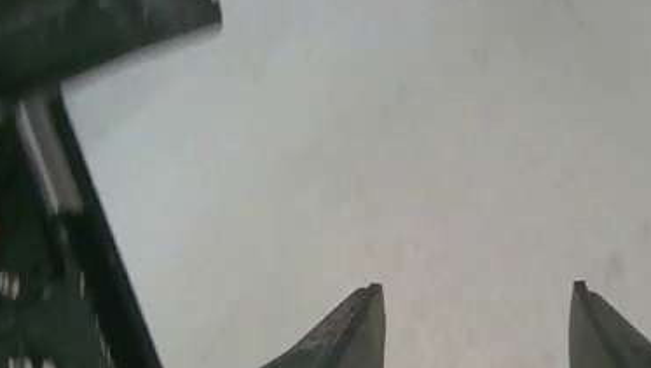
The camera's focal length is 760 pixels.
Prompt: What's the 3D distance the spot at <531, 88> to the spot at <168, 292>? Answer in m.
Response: 0.252 metres

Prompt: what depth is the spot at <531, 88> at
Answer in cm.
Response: 35.2 centimetres

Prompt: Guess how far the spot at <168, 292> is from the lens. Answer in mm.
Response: 475 millimetres

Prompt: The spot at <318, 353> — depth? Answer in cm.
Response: 10.9 centimetres

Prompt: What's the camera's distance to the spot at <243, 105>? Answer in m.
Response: 0.454 metres

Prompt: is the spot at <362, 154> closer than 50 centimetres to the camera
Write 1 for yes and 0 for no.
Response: 1

